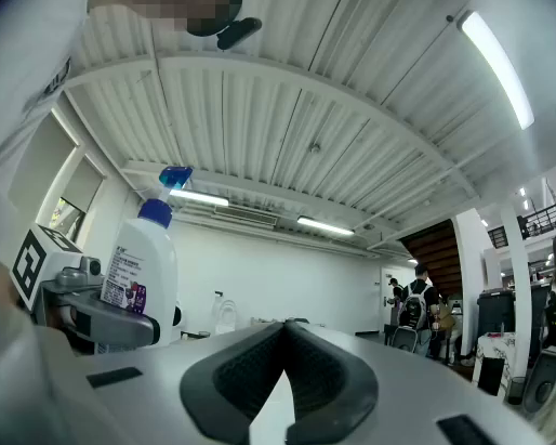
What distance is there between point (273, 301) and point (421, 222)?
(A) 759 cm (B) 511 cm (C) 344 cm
(C) 344 cm

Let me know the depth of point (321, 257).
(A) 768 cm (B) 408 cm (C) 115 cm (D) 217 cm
(B) 408 cm

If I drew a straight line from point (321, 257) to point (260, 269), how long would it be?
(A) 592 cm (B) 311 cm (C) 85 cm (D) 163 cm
(D) 163 cm

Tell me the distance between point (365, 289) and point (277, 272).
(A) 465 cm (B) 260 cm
(B) 260 cm

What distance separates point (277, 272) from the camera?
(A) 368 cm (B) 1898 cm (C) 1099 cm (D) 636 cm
(A) 368 cm

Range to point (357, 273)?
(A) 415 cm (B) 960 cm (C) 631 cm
(A) 415 cm

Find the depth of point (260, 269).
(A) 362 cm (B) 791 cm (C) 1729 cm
(A) 362 cm

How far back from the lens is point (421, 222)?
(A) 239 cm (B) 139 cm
(A) 239 cm

